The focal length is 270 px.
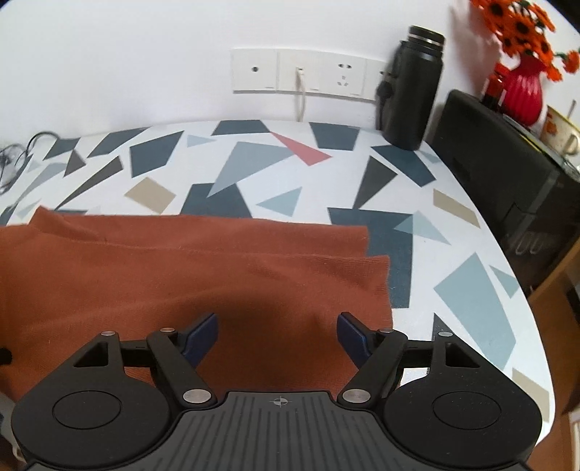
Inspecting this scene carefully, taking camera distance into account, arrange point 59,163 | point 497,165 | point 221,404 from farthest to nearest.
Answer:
point 59,163 > point 497,165 > point 221,404

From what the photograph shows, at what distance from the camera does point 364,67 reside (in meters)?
0.416

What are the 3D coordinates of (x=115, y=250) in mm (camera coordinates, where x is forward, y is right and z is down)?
(226, -154, -3)

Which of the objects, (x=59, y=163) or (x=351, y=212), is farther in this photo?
(x=59, y=163)

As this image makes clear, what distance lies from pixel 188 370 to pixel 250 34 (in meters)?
0.533

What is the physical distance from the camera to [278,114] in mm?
503

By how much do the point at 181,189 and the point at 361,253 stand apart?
0.247 metres

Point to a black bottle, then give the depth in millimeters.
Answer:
(413, 91), 374 millimeters

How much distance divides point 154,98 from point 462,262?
2.028ft

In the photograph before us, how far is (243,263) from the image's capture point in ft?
0.707

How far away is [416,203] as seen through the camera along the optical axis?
34.9 centimetres

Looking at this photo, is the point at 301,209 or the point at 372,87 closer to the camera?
the point at 301,209

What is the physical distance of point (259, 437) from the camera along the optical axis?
0.044 metres

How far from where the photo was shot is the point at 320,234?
276 mm

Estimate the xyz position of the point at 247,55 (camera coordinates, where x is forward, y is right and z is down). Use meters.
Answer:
(0.407, -0.055, -0.370)

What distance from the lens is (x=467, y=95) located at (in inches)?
14.80

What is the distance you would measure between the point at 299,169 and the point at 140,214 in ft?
0.755

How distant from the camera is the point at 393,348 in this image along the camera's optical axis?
0.081 metres
